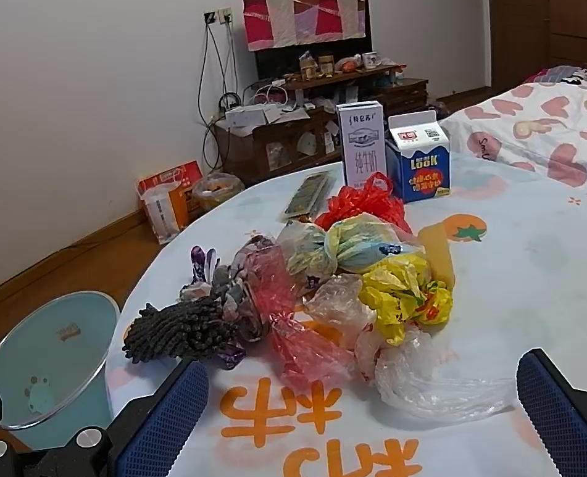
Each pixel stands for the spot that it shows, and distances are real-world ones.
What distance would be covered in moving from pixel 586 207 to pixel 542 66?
12.366 ft

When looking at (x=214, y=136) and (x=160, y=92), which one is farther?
(x=214, y=136)

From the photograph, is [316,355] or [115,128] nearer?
[316,355]

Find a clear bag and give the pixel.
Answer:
[437, 382]

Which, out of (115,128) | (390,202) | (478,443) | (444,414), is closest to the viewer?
(478,443)

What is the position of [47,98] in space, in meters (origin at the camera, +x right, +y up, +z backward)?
(-1.311, 0.717, -1.587)

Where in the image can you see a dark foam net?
(172,329)

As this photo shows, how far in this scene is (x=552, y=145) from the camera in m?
0.78

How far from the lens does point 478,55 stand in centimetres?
350.1

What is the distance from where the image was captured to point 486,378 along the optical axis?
230mm

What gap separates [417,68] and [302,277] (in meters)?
3.29

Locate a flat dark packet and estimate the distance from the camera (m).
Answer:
(308, 197), 0.508 m

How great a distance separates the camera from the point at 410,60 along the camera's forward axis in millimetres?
2946

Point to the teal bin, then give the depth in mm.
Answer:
(49,363), 444 mm

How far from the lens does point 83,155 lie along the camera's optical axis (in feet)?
5.96

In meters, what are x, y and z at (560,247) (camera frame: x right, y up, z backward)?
(0.278, -0.008, -0.329)

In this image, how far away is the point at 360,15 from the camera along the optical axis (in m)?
2.30

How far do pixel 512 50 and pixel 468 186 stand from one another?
4.02 meters

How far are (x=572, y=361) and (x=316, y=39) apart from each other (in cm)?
239.6

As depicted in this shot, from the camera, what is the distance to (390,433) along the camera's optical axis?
21.1 cm

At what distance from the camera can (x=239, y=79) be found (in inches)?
86.02
